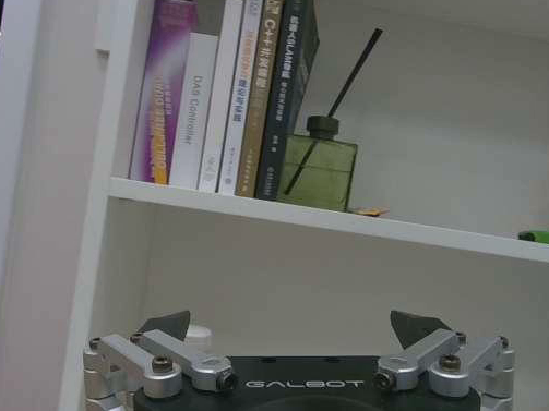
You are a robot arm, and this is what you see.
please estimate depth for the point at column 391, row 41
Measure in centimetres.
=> 66.4
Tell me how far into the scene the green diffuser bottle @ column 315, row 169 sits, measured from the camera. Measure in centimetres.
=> 53.0
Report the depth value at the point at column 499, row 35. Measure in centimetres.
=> 67.5
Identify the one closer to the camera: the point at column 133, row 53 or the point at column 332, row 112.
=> point at column 133, row 53
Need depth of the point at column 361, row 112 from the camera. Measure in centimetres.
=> 66.1
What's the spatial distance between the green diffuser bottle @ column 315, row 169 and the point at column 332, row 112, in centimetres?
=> 7.9
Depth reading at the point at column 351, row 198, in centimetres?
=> 66.0
